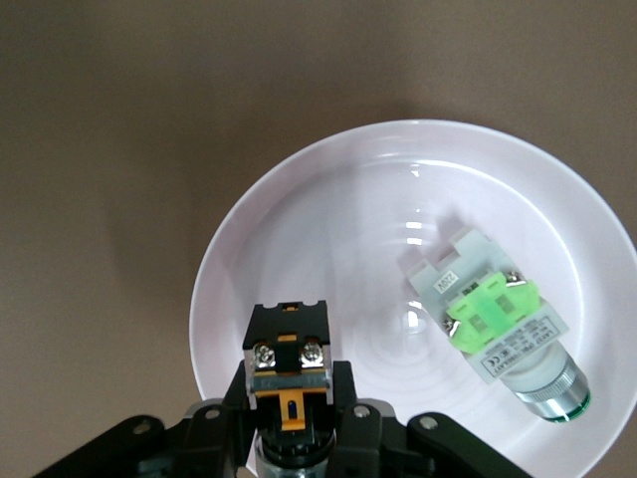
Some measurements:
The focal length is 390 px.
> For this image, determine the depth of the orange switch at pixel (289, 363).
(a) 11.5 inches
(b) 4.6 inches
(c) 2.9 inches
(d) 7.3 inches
b
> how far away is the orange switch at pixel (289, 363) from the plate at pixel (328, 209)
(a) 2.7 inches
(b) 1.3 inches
a
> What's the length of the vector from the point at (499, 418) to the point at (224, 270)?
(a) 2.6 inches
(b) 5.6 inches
b
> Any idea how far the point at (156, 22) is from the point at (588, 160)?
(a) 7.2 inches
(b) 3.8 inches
a
